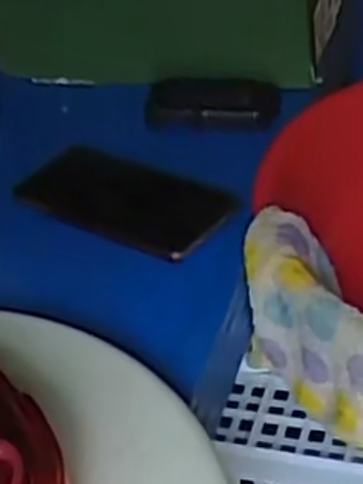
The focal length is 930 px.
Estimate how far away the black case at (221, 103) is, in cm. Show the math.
Edge pixels: (145, 103), (280, 105)
True size ≈ 11.2 cm
Size in pixels = √((280 - 145)² + (105 - 103)²) = 135 px
Depth = focal length × true size / size in pixels = 930 × 11.2 / 135 = 77.2 cm
